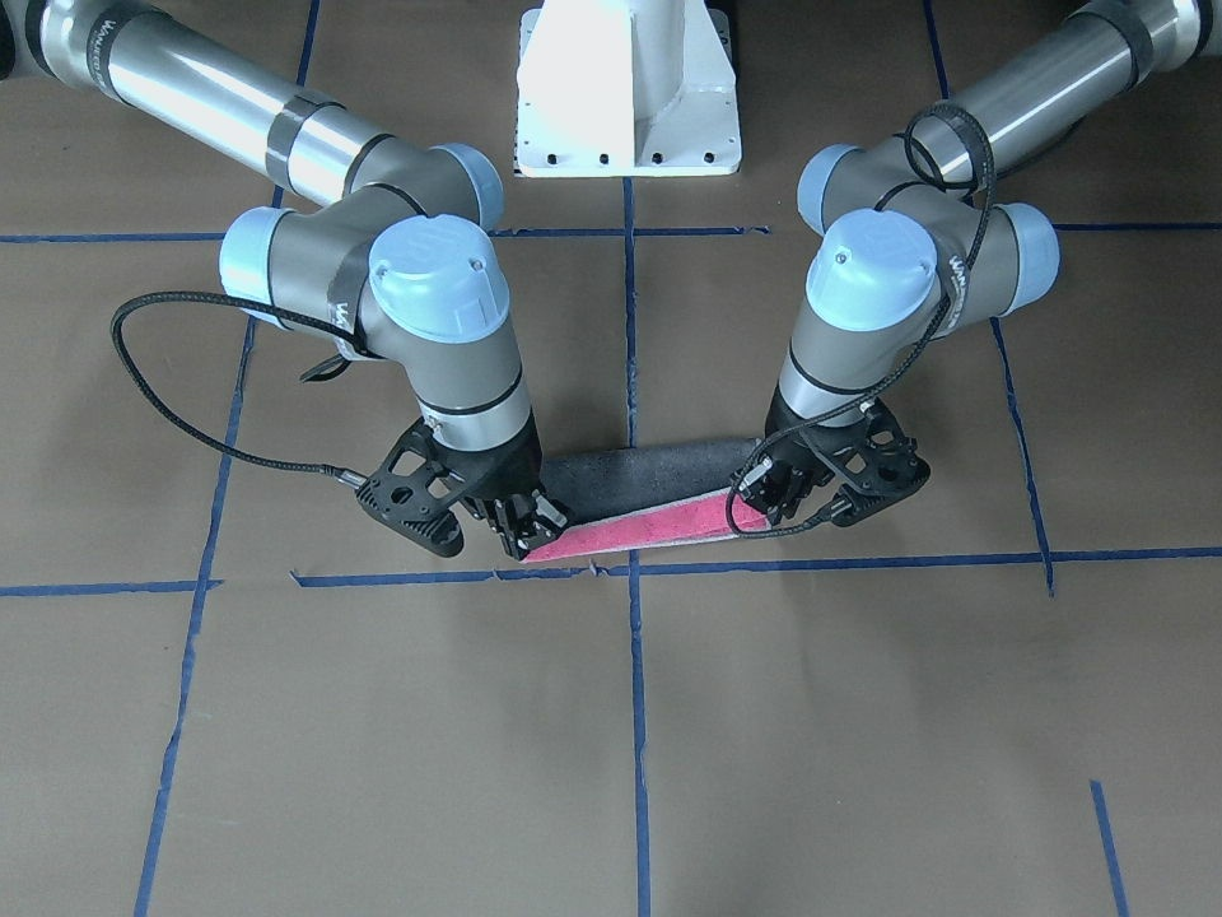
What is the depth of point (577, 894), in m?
0.723
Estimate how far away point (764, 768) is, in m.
0.766
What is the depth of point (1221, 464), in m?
0.911
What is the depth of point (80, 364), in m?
0.894
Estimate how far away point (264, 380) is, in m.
0.897
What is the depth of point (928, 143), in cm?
69.9
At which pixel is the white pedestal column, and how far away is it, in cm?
(605, 88), 100.5 cm
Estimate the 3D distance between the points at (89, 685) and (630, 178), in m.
0.743
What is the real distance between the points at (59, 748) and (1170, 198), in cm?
128.8
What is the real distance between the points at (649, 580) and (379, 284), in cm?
40.9
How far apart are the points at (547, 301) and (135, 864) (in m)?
0.632
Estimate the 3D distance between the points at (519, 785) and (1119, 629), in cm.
57.0
